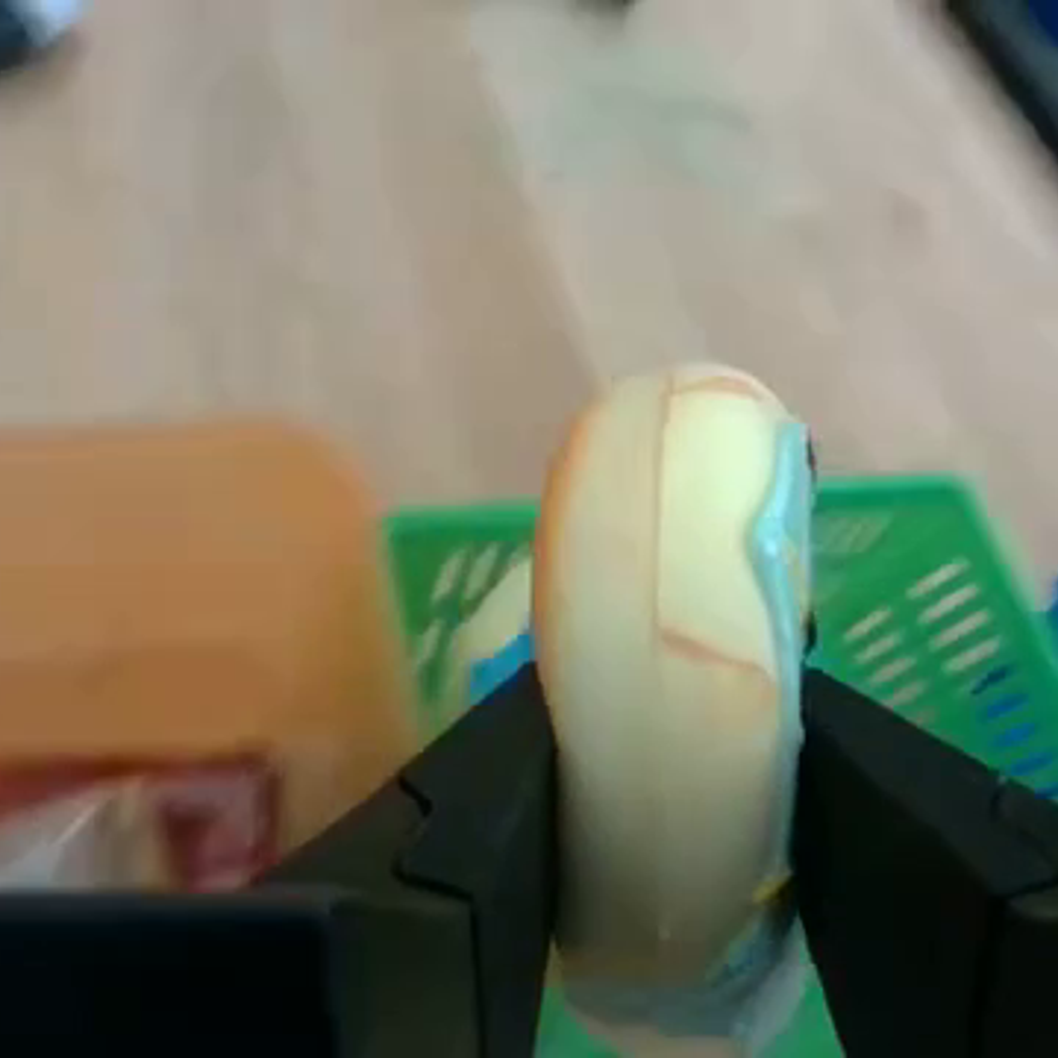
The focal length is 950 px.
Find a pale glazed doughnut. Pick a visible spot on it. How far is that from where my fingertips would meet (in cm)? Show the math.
Where the fingertips would meet: pixel (661, 695), depth ≈ 10.9 cm
Pale glazed doughnut: pixel (674, 636), depth ≈ 8.0 cm
Ahead = object depth - fingertip depth = 8.0 - 10.9 = -2.9 cm
Right of the fingertips ≈ -0.2 cm
Down from the fingertips ≈ -1.0 cm
Distance = sqrt(ahead^2 + right^2 + down^2) = sqrt((-2.9)^2 + (-0.2)^2 + (-1.0)^2) = 3.1 cm
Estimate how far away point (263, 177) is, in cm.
29.3
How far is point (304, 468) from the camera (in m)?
0.171
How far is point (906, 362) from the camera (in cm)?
35.3
